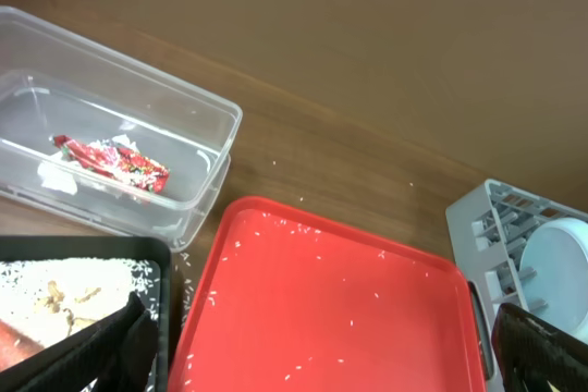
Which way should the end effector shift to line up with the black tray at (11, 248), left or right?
left
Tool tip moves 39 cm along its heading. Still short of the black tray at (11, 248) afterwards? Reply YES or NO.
NO.
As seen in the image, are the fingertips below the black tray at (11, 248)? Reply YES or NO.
YES.
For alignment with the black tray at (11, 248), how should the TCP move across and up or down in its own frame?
31.5 cm left, then 13.0 cm down.
